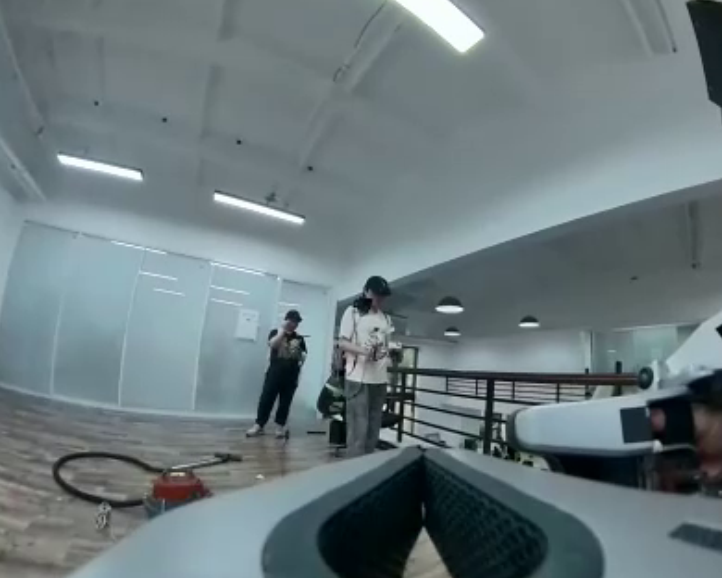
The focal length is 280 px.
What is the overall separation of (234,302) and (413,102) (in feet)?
13.101

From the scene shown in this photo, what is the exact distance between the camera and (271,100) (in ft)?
10.438

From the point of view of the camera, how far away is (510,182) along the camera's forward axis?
2484 mm

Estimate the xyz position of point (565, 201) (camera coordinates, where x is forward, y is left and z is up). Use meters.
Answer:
(1.899, -1.675, 0.782)

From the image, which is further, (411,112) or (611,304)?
(611,304)

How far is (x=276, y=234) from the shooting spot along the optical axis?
204.41 inches

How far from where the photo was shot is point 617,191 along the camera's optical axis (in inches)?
59.21

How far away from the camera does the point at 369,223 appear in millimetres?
5057

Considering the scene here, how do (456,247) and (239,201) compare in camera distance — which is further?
(239,201)

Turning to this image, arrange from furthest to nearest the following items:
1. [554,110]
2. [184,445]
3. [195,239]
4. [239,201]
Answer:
[195,239]
[239,201]
[184,445]
[554,110]

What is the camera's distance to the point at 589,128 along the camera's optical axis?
1778 mm

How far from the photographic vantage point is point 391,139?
3533 mm

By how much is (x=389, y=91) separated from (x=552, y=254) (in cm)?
432.3

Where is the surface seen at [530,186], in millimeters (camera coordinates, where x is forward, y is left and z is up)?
(2248, -1552, 1010)

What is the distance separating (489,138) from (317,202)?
3.085 m

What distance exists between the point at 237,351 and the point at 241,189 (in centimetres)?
270.7

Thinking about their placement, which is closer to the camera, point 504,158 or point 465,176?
point 504,158

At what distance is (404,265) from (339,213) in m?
2.059

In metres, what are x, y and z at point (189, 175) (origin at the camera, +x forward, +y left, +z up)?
(4.385, 2.915, 1.895)

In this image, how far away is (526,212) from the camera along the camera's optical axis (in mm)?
2233

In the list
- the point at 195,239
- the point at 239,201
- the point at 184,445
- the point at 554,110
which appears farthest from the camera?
the point at 195,239

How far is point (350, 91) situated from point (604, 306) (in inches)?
278.17

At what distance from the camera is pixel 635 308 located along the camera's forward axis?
15.701 feet
